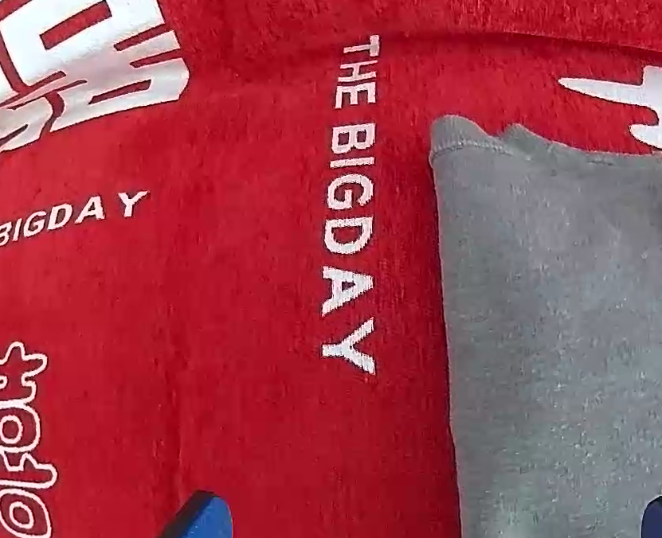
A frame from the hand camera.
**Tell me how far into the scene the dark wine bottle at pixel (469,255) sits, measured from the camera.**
Dark wine bottle not found

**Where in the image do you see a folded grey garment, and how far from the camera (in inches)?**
(597,361), 8.5 inches

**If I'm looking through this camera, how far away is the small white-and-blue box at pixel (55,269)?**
No small white-and-blue box visible

